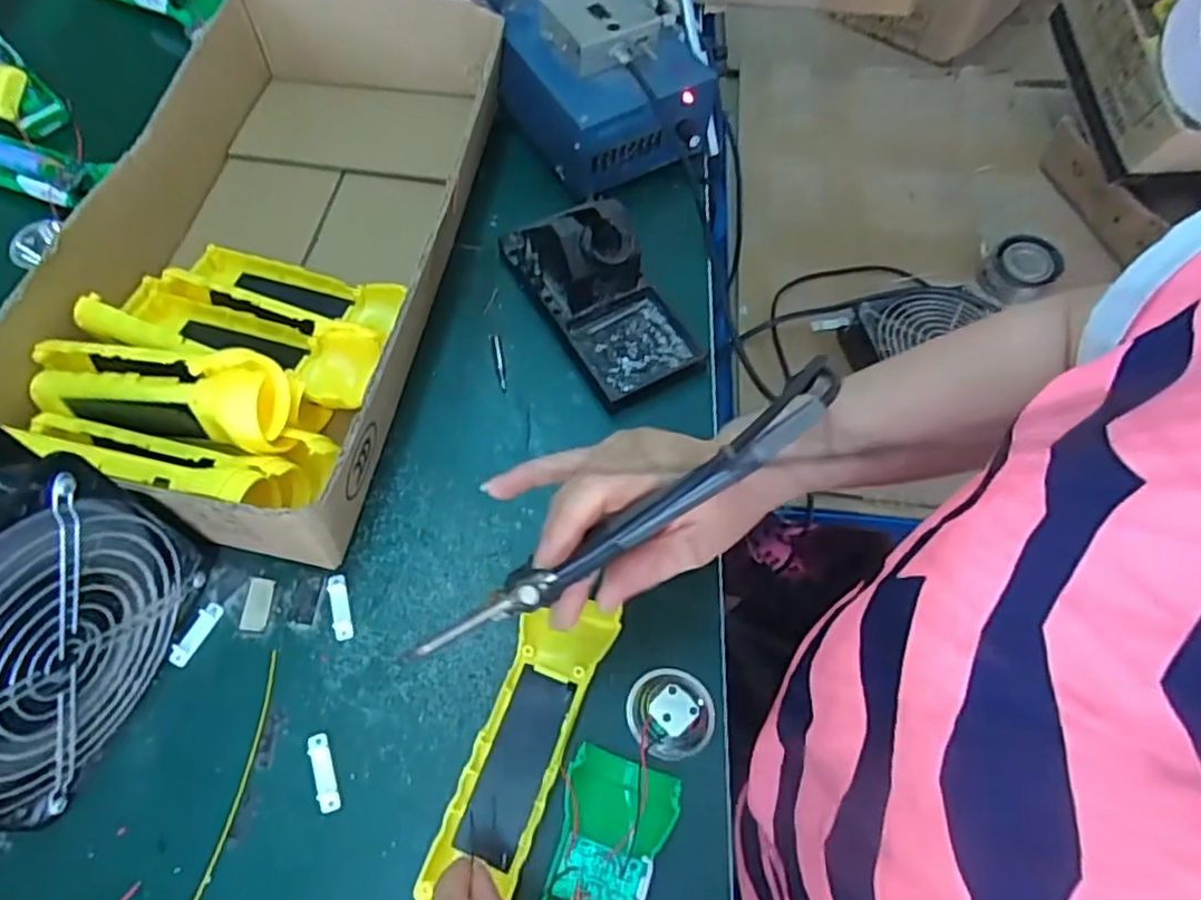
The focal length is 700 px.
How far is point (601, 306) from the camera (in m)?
0.42
